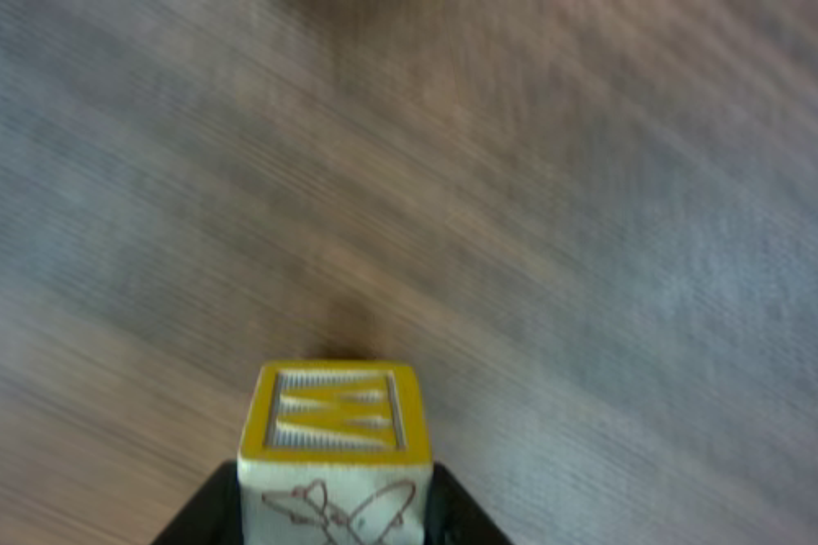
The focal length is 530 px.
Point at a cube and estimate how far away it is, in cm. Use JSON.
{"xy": [334, 452], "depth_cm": 8.0}
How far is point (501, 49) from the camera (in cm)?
8.0
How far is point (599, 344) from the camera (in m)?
0.104
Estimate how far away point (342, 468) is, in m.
0.077
